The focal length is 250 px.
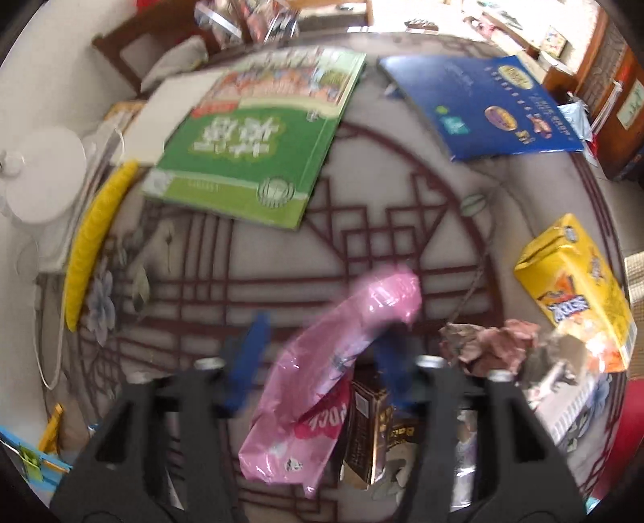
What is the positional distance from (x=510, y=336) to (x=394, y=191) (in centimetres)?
13.0

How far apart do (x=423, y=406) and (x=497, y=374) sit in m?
0.031

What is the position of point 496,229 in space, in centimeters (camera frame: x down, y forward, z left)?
(-1.7, 15.5, -13.5)

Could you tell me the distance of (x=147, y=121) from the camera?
261 mm

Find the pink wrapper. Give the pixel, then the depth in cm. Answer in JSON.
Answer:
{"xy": [322, 386], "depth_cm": 10.9}

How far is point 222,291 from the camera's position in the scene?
170 mm

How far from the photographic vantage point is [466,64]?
0.215 metres

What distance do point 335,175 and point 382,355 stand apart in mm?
141

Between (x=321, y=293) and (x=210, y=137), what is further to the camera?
(x=210, y=137)

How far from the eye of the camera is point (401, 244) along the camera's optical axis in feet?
0.533

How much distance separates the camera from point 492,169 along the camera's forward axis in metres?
0.171

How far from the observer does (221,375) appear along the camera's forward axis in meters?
0.070

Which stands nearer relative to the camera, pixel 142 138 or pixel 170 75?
pixel 142 138

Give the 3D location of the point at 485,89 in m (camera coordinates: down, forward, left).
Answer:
(-0.191, 0.194, -0.194)

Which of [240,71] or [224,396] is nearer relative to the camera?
[224,396]

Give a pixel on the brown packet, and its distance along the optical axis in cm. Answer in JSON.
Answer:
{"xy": [364, 434], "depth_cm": 10.5}

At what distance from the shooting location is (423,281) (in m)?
0.152

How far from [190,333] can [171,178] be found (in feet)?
0.473

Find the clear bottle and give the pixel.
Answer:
[464, 462]

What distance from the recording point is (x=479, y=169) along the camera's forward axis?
6.79 inches
